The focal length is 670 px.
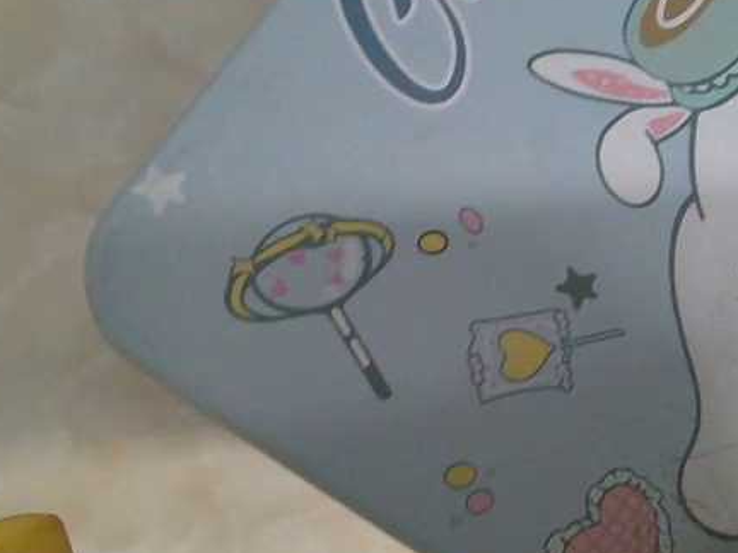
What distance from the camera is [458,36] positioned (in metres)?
0.092

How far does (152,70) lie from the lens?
0.163 m

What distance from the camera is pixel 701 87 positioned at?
3.86 inches

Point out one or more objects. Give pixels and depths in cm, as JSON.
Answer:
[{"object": "blue tin", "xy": [431, 236], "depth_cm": 8.8}]

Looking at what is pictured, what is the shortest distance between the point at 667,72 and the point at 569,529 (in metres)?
0.067

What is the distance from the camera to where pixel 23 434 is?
5.77 inches

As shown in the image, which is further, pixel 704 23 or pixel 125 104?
pixel 125 104

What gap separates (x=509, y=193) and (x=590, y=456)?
0.037m

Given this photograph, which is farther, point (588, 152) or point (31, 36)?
point (31, 36)

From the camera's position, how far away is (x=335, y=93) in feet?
0.291

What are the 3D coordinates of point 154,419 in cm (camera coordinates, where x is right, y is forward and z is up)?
(-4.8, 15.1, -3.2)

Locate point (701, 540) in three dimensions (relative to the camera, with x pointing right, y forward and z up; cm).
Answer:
(4.6, 8.8, -3.6)

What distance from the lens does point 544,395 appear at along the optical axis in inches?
3.47

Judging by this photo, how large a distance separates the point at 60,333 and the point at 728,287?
0.437ft

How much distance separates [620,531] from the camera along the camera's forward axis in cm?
8.7

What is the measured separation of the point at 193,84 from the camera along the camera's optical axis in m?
0.164

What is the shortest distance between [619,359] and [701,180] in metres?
0.030
